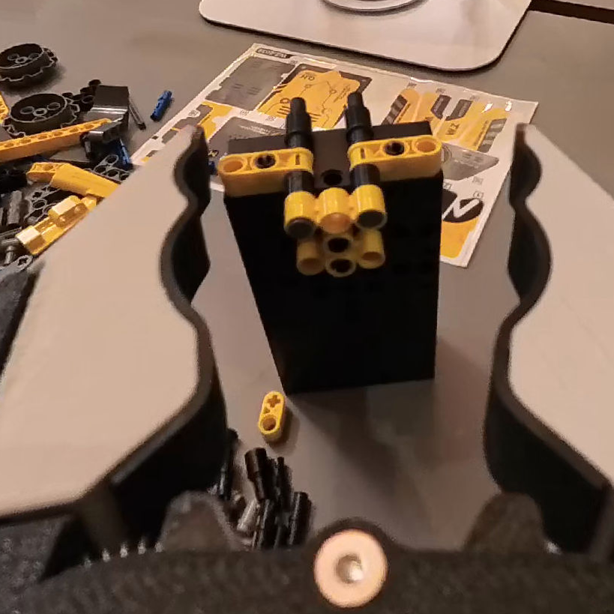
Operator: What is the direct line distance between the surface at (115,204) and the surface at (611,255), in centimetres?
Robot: around 8.3 centimetres
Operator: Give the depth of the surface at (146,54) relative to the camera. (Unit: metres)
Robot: around 0.391 metres
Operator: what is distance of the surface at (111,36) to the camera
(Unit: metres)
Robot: around 0.410 metres
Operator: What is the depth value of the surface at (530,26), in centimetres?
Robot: around 36.0 centimetres
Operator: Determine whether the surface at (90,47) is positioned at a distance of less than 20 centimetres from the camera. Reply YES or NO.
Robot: NO
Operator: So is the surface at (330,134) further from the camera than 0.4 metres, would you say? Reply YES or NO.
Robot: NO
